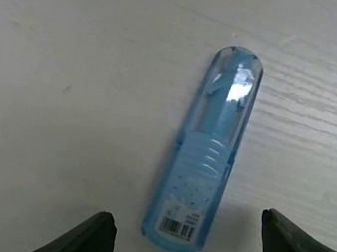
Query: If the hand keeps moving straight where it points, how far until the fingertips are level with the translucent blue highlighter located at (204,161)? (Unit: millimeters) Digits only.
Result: 19
